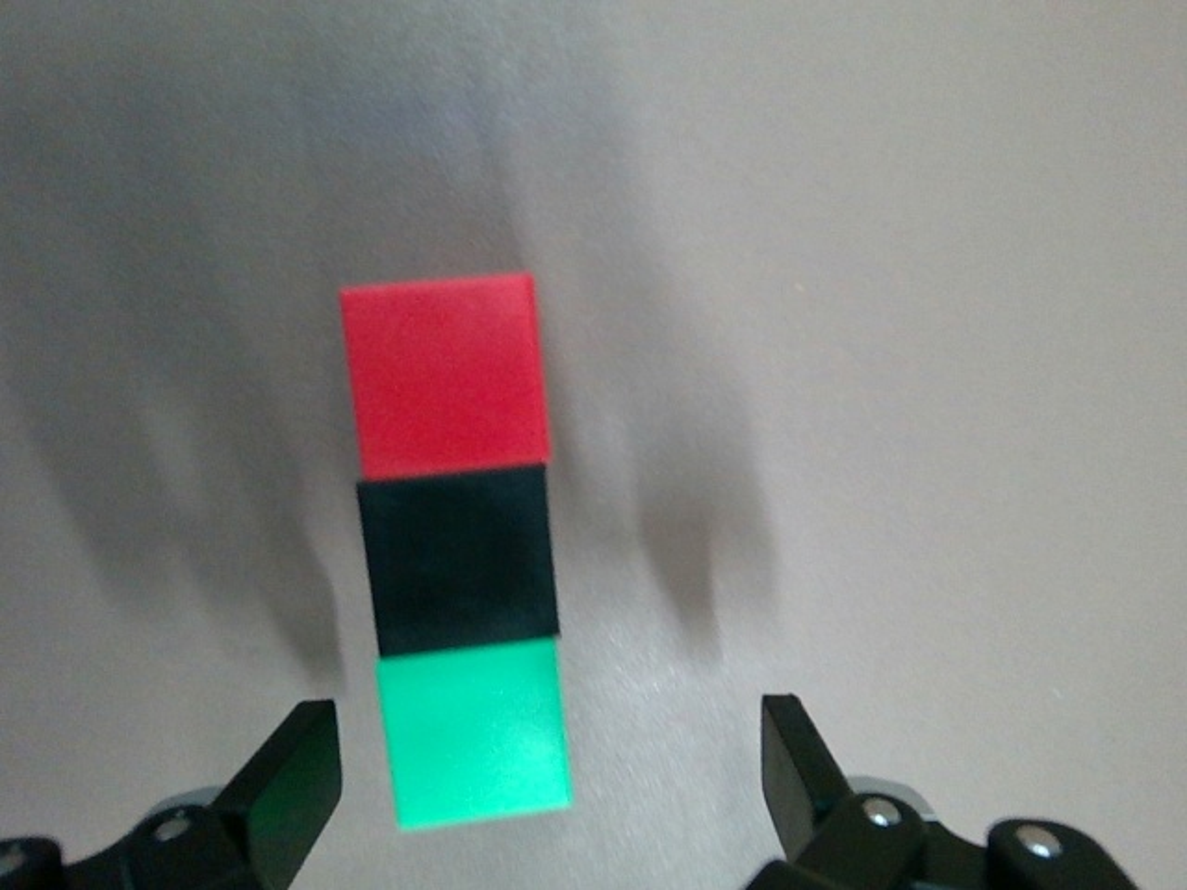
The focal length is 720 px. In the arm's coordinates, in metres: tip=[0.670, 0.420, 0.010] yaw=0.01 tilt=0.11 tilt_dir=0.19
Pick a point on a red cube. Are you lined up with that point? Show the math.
Red cube: pixel (446, 371)
Spot straight below the gripper: (550, 709)
Error right in the image ≈ -0.018 m
Error up in the image ≈ 0.077 m
Image right, in the arm's axes = (cos(yaw), sin(yaw)) = (cos(0.01), sin(0.01)) = (1.000, 0.010)
Image up, in the arm's axes = (-sin(yaw), cos(yaw)) = (-0.010, 1.000)
Move = error right · image right + error up · image up = -0.018 · (1.000, 0.010) + 0.077 · (-0.010, 1.000) = (-0.019, 0.077) m
Target = tip + move = (0.670, 0.420) + (-0.019, 0.077) = (0.651, 0.497) m
Length of the move = √((-0.019)² + 0.077²) = 0.079 m
Lined up (within 0.02 m)? 0.079 ≥ 0.02, so no
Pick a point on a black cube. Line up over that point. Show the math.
Black cube: pixel (457, 557)
Spot straight below the gripper: (550, 709)
Error right in the image ≈ -0.018 m
Error up in the image ≈ 0.042 m
Image right, in the arm's axes = (cos(yaw), sin(yaw)) = (cos(0.01), sin(0.01)) = (1.000, 0.010)
Image up, in the arm's axes = (-sin(yaw), cos(yaw)) = (-0.010, 1.000)
Move = error right · image right + error up · image up = -0.018 · (1.000, 0.010) + 0.042 · (-0.010, 1.000) = (-0.018, 0.042) m
Target = tip + move = (0.670, 0.420) + (-0.018, 0.042) = (0.652, 0.462) m
Length of the move = √((-0.018)² + 0.042²) = 0.046 m
Already lined up (within 0.02 m)? 0.046 ≥ 0.02, so no
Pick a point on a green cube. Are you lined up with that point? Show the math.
Green cube: pixel (472, 733)
Spot straight below the gripper: (550, 709)
Error right in the image ≈ -0.016 m
Error up in the image ≈ 0.008 m, ignoring height (the point only appears below the landing spot because of the viewpoint)
Image right, in the arm's axes = (cos(yaw), sin(yaw)) = (cos(0.01), sin(0.01)) = (1.000, 0.010)
Image up, in the arm's axes = (-sin(yaw), cos(yaw)) = (-0.010, 1.000)
Move = error right · image right + error up · image up = -0.016 · (1.000, 0.010) + 0.008 · (-0.010, 1.000) = (-0.016, 0.008) m
Target = tip + move = (0.670, 0.420) + (-0.016, 0.008) = (0.654, 0.428) m
Length of the move = √((-0.016)² + 0.008²) = 0.018 m
Lined up (within 0.02 m)? 0.018 < 0.02, so yes
